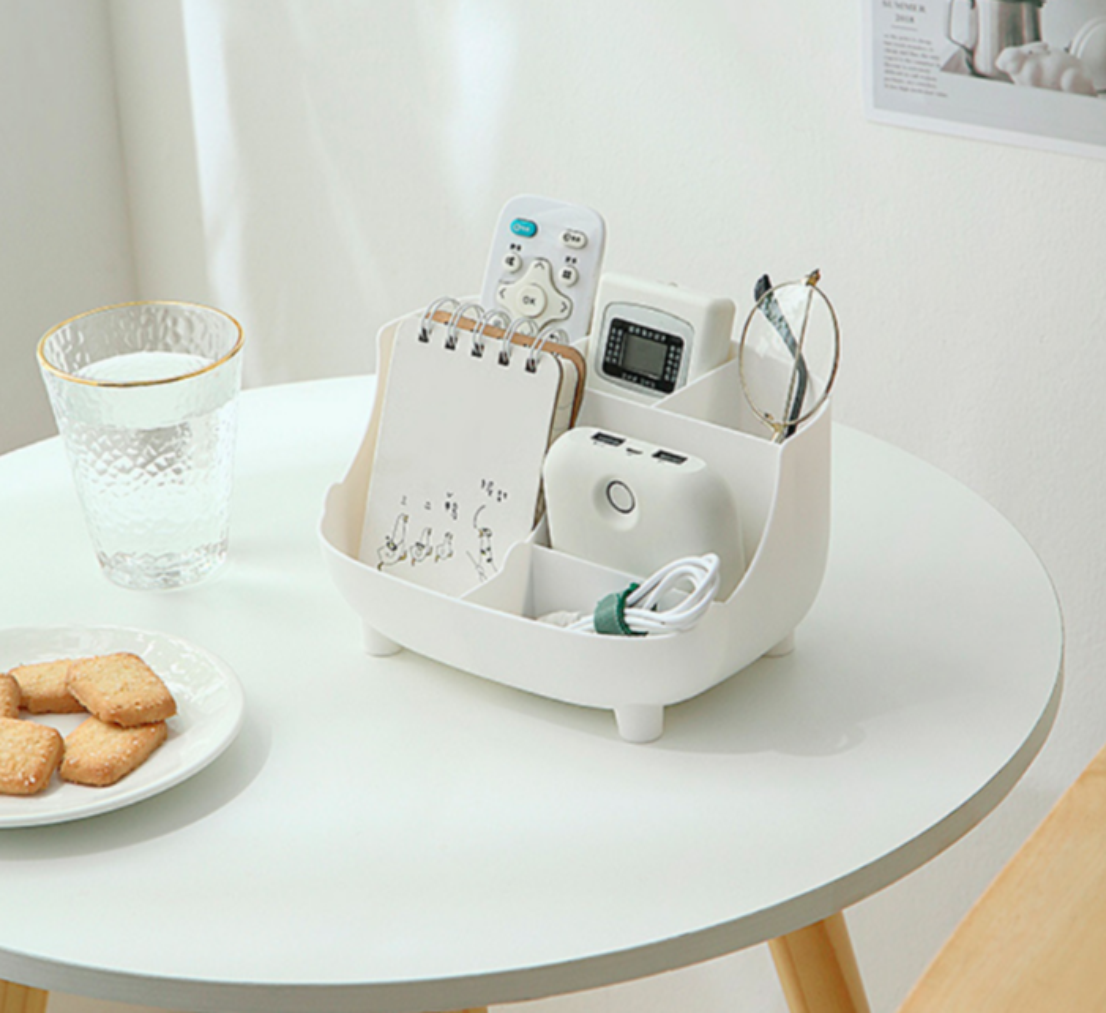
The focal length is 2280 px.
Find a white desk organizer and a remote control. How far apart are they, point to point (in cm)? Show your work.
White desk organizer: pixel (576, 586), depth ≈ 92.0 cm
Remote control: pixel (546, 262), depth ≈ 97.9 cm
Difference in the image plane ≈ 13.7 cm
Depth difference = 97.9 - 92.0 = 5.9 cm
Straight-line distance = sqrt(difference in the image plane^2 + depth difference^2) = sqrt(13.7^2 + 5.9^2) = 14.9 cm
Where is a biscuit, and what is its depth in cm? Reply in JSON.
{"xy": [120, 690], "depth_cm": 88.4}
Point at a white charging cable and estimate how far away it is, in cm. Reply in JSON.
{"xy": [649, 601], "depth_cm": 87.4}
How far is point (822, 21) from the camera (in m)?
1.270
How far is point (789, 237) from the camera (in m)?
1.339
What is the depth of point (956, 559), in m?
1.017
